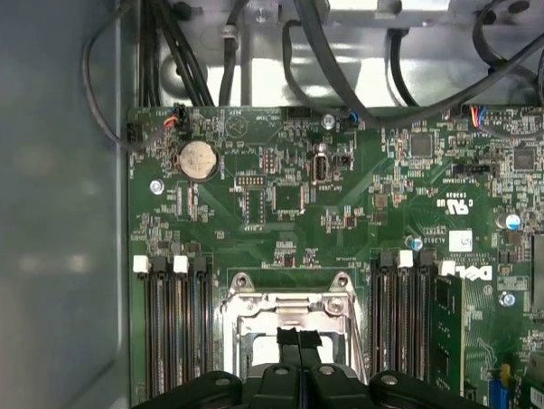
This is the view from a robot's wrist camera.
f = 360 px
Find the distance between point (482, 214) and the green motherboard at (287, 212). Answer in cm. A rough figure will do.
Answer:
Just about 11 centimetres.
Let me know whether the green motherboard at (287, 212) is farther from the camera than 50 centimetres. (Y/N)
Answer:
N.
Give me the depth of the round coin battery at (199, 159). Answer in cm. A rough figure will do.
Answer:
Maybe 19 centimetres.
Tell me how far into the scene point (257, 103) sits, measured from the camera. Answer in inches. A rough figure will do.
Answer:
That's 8 inches.
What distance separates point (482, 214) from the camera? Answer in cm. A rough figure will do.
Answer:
Estimated at 20 centimetres.
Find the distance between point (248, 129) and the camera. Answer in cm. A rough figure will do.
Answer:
The camera is 20 centimetres from point (248, 129).
